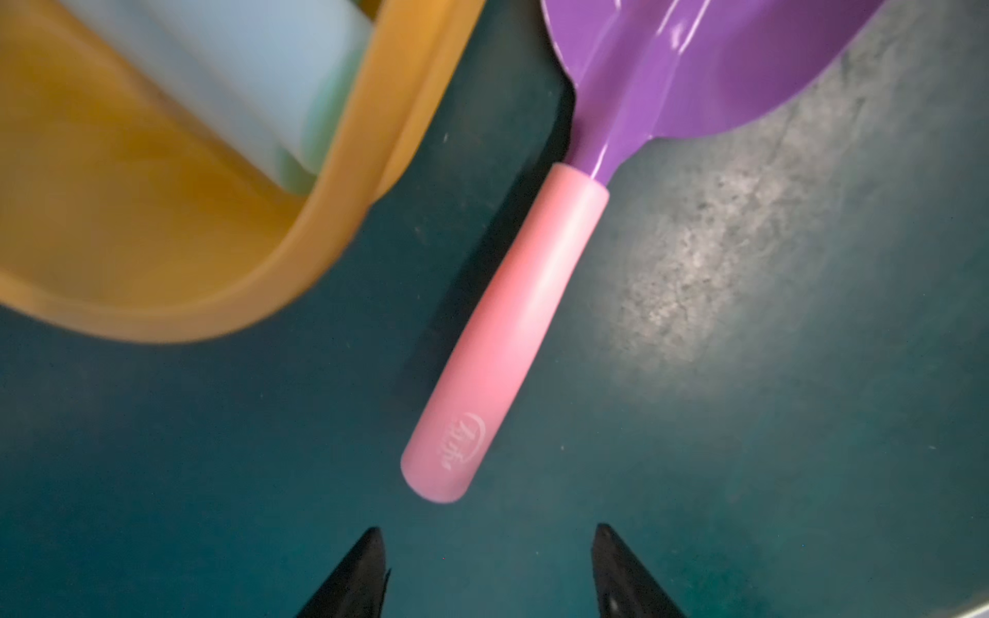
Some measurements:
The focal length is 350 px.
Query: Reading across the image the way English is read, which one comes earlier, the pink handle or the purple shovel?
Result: the pink handle
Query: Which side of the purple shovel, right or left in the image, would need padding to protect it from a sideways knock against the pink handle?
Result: left
